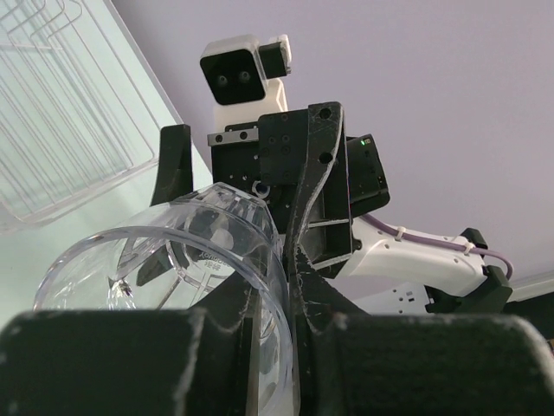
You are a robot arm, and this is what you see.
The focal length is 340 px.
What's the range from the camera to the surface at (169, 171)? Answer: The surface at (169, 171) lies at roughly 0.234 metres from the camera.
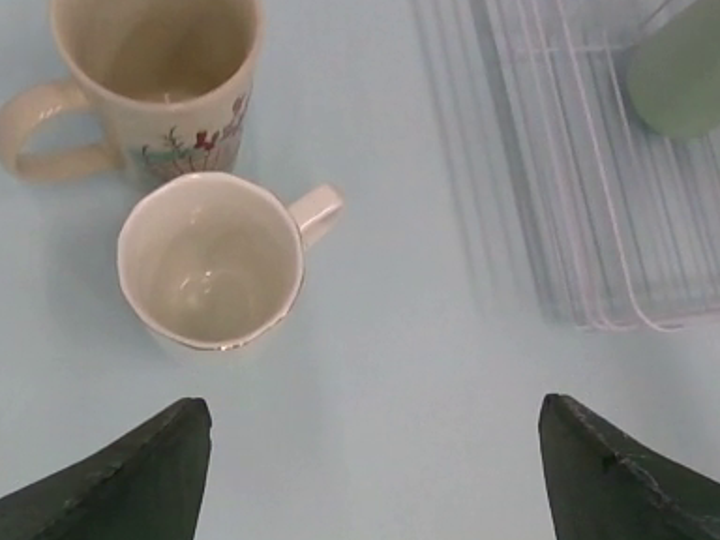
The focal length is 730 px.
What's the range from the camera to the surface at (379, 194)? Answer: The surface at (379, 194) lies at roughly 0.481 metres from the camera.
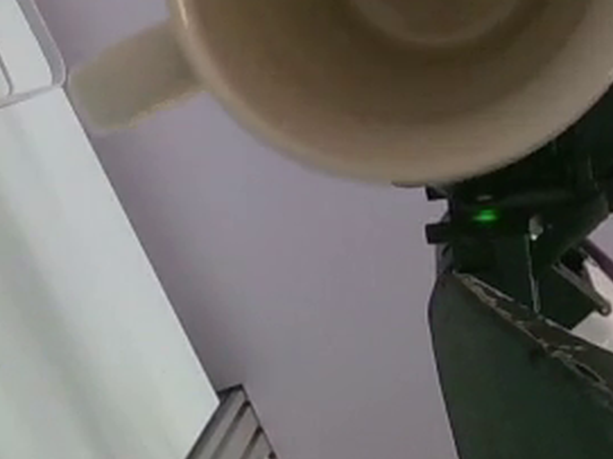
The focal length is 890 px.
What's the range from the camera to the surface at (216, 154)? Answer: The surface at (216, 154) lies at roughly 0.834 metres from the camera.
